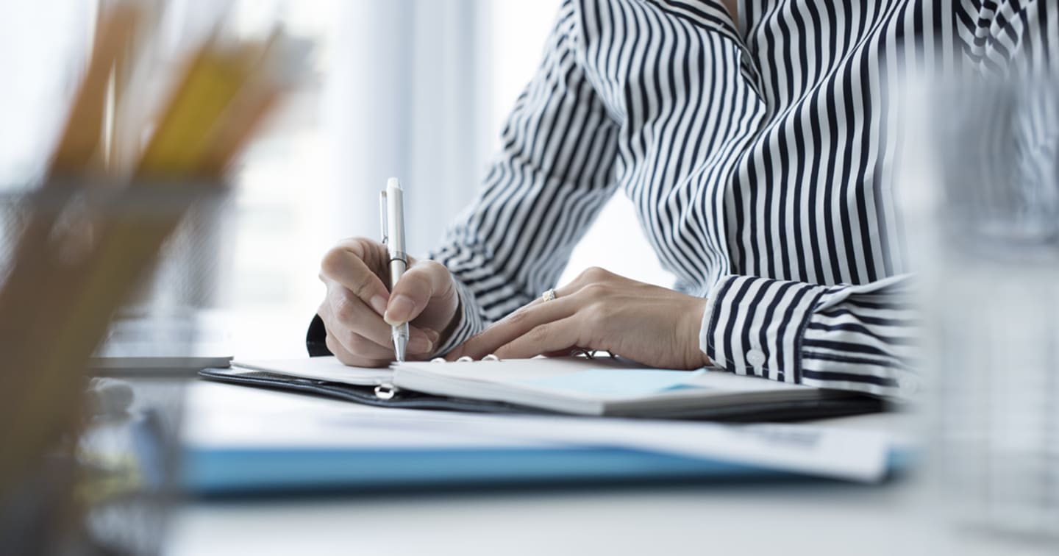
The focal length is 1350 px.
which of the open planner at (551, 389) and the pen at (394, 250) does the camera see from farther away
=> The pen.
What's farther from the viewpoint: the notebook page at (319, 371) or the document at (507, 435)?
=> The notebook page.
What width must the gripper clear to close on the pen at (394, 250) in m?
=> 0.012 m.
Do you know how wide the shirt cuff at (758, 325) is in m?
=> 0.072 m.
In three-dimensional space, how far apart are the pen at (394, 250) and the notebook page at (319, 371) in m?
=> 0.176 m.
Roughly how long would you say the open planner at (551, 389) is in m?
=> 0.392 m.
